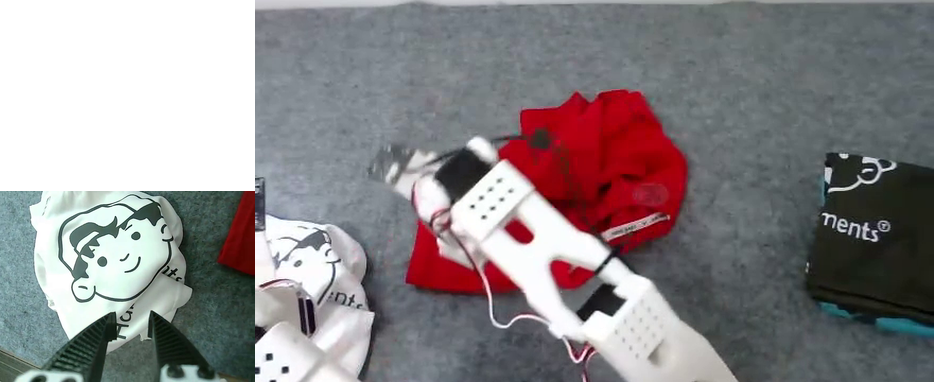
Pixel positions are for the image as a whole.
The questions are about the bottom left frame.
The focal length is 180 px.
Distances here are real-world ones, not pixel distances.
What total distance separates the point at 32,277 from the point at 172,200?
23.5 centimetres

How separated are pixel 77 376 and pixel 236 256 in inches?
8.15

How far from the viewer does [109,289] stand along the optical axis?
17.5 centimetres

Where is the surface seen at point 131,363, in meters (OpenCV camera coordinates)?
(0.007, 0.106, 0.249)

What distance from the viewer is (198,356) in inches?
3.33

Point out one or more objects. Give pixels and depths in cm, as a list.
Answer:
- bunched white shirt [112,250]: 18.4 cm

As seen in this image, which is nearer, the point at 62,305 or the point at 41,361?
the point at 62,305

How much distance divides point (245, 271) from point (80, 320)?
0.19 m

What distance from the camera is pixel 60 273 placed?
0.20 m

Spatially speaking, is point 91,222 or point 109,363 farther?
point 109,363

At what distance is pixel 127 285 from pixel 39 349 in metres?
0.21

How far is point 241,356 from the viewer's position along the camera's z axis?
0.692 feet

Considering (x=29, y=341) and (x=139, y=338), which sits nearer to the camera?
(x=139, y=338)

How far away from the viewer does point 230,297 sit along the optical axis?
212 millimetres

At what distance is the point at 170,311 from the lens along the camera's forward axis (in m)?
0.19

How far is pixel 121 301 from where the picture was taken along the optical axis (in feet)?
0.56

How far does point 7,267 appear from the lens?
0.981ft

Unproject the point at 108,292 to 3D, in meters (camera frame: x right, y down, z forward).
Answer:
(-0.018, 0.006, 0.175)
